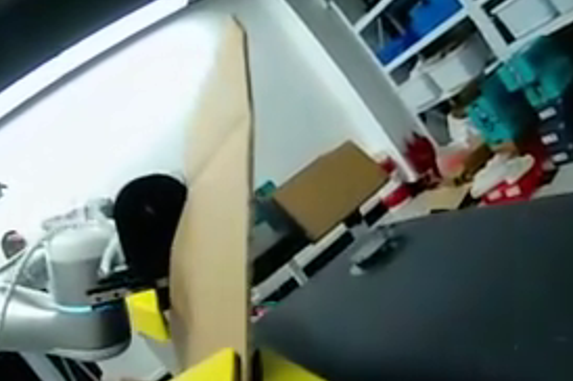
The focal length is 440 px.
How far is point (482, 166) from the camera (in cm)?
284.5
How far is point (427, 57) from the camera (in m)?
3.123
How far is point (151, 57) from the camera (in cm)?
345.2
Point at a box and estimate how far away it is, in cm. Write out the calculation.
Pixel: (341, 178)
Opposite edges: (312, 163), (351, 212)
Span in pixels = sqrt((351 - 312)**2 + (212 - 163)**2) = 63 px
Physical span ~ 21.0 cm
Distance = focal length * physical span / span in pixels = 440 * 21.0 / 63 = 146.7 cm
